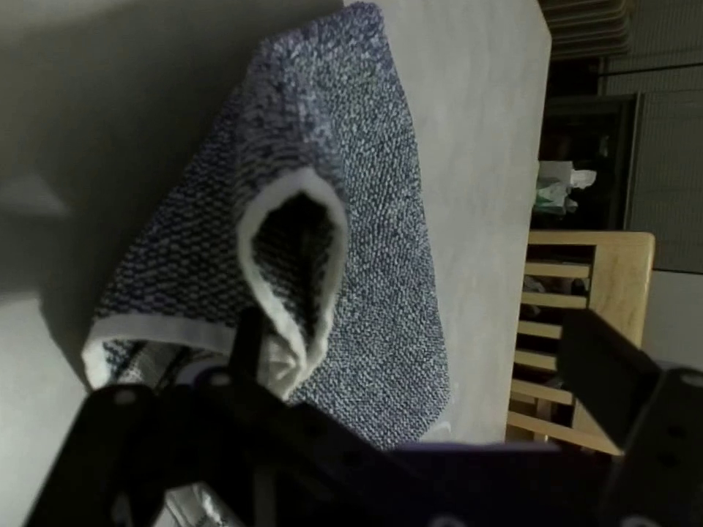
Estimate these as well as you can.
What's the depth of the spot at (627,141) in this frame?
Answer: ~376.3 cm.
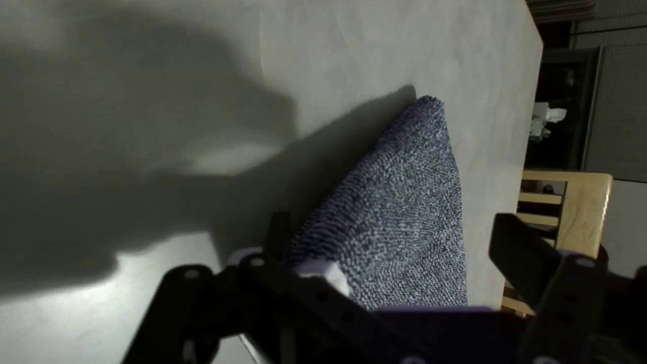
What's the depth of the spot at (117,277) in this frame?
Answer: ~13.4 cm.
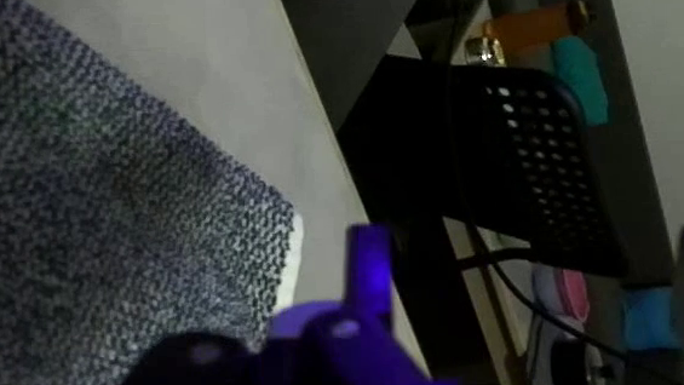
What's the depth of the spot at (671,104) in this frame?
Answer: ~282.7 cm.
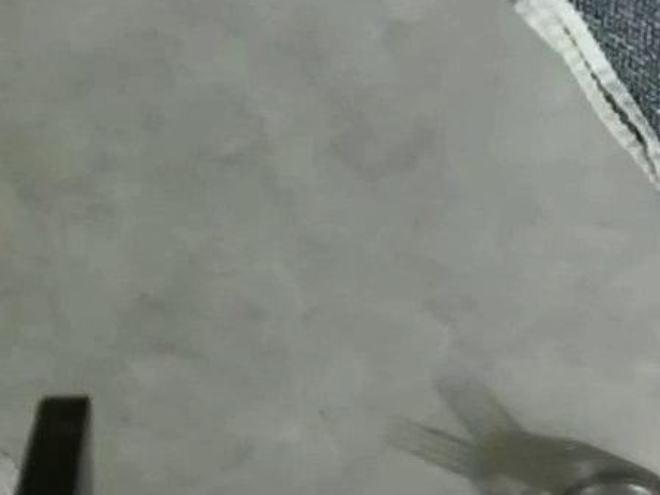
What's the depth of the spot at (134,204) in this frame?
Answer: ~64.3 cm.
